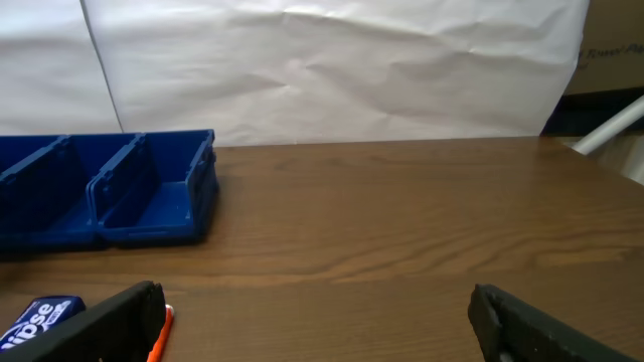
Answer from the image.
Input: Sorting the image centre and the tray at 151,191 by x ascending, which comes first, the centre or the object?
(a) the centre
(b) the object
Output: (b)
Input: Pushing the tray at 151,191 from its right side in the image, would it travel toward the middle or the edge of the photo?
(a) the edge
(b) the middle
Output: (a)
